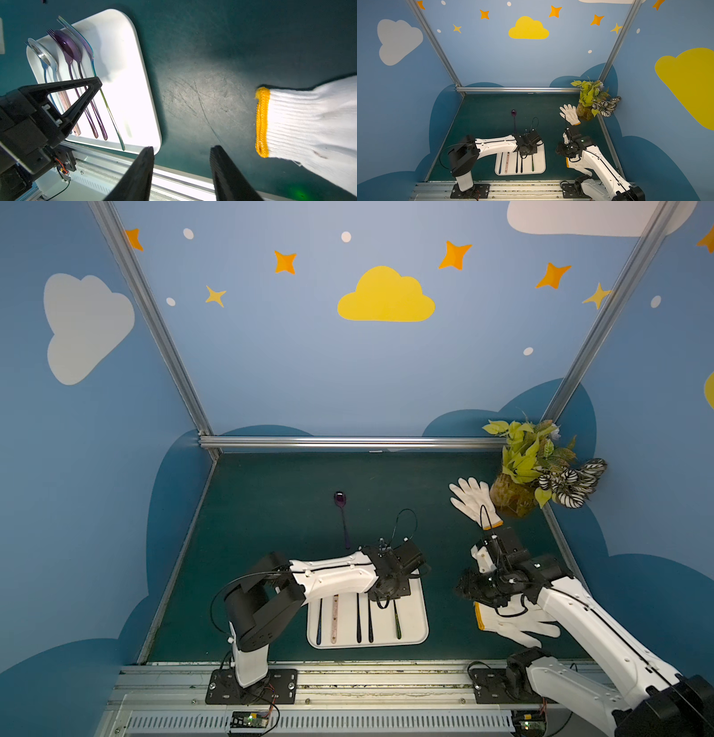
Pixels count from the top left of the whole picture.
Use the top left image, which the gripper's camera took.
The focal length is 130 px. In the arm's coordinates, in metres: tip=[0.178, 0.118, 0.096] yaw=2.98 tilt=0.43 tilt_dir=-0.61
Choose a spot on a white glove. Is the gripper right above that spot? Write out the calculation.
White glove: at (318, 120)
Where the gripper would land: (209, 105)
Gap right in the image ≈ 0.106 m
Gap up in the image ≈ 0.007 m (measured in the arm's xy plane; from this camera angle, the point appears below the landing spot)
Image right, in the arm's axes = (cos(yaw), sin(yaw)) = (cos(2.98), sin(2.98)) = (-0.987, 0.161)
Image up, in the arm's axes = (-sin(yaw), cos(yaw)) = (-0.161, -0.987)
Move = gap right · image right + gap up · image up = 0.106 · (-0.987, 0.161) + 0.007 · (-0.161, -0.987) = (-0.106, 0.010) m
Target = tip + move = (0.178, 0.118) + (-0.106, 0.010) = (0.072, 0.128) m
Distance to move = √((-0.106)² + 0.010²) = 0.106 m
Lined up (within 0.02 m)? 0.106 ≥ 0.02, so no
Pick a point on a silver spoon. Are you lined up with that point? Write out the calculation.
Silver spoon: at (43, 54)
Where the gripper would land: (209, 105)
Gap right in the image ≈ -0.330 m
Gap up in the image ≈ 0.053 m
Image right, in the arm's axes = (cos(yaw), sin(yaw)) = (cos(2.98), sin(2.98)) = (-0.987, 0.161)
Image up, in the arm's axes = (-sin(yaw), cos(yaw)) = (-0.161, -0.987)
Move = gap right · image right + gap up · image up = -0.330 · (-0.987, 0.161) + 0.053 · (-0.161, -0.987) = (0.317, -0.105) m
Target = tip + move = (0.178, 0.118) + (0.317, -0.105) = (0.495, 0.013) m
Distance to move = √(0.317² + (-0.105)²) = 0.334 m
Lined up (within 0.02 m)? 0.334 ≥ 0.02, so no
